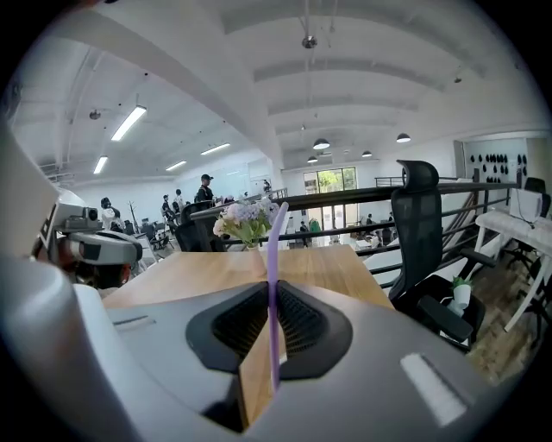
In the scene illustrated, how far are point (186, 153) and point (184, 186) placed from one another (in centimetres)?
172.3

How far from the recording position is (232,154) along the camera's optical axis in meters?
5.319

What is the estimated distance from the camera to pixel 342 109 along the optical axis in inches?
138.36

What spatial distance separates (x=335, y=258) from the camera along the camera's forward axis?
542 millimetres

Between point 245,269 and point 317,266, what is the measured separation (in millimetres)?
329

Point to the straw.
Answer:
(276, 233)

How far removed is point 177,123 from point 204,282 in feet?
16.639

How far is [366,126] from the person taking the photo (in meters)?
4.395

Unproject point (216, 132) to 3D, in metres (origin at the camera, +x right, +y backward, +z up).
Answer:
(-2.281, -4.387, 3.457)

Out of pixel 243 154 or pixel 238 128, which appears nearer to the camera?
pixel 238 128

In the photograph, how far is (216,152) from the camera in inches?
208.71

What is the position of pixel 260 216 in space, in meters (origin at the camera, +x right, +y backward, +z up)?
(-0.045, -0.409, 0.009)

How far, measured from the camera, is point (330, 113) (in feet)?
12.568

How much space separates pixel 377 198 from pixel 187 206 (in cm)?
138.6

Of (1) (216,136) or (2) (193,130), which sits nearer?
(2) (193,130)

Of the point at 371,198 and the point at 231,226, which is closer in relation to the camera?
the point at 231,226

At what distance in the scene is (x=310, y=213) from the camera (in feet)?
27.623

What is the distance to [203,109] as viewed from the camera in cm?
287.4
